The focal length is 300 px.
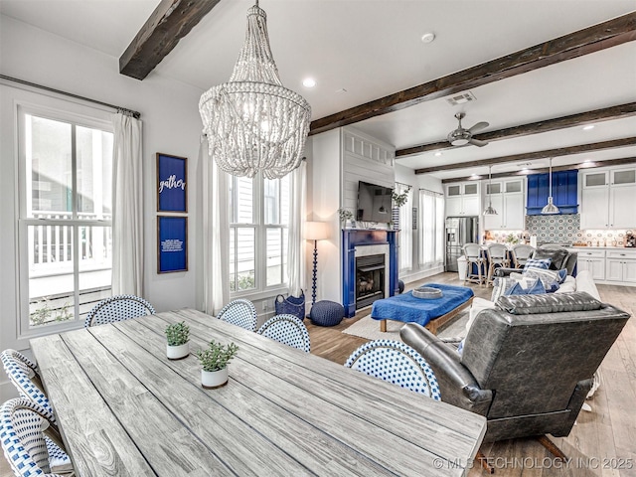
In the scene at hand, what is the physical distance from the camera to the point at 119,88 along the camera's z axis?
2916mm

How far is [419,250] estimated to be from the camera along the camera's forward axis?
328 inches

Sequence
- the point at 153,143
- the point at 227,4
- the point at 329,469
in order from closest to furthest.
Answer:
the point at 329,469 < the point at 227,4 < the point at 153,143

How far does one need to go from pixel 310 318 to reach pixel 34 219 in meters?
3.31

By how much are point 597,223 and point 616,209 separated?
47 cm

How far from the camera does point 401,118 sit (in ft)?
15.0

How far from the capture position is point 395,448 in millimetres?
945

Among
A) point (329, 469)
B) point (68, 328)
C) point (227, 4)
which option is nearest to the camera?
point (329, 469)

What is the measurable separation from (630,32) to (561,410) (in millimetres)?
2772

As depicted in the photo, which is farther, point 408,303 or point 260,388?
point 408,303

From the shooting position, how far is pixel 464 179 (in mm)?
9266

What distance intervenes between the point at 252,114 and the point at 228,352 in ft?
3.70

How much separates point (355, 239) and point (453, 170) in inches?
178

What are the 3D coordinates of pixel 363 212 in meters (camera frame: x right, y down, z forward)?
(0.75, -0.44, 5.04)

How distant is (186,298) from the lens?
338cm

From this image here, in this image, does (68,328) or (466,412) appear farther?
(68,328)

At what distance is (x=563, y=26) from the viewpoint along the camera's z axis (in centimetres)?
244

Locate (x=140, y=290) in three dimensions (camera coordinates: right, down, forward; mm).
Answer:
(-1713, 504, 2945)

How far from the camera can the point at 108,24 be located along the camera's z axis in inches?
95.5

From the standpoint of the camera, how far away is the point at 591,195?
766 centimetres

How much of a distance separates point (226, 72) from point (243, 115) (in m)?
2.08

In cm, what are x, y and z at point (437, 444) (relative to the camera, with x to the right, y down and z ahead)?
(38, 65, 96)

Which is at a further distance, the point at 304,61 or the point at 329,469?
the point at 304,61
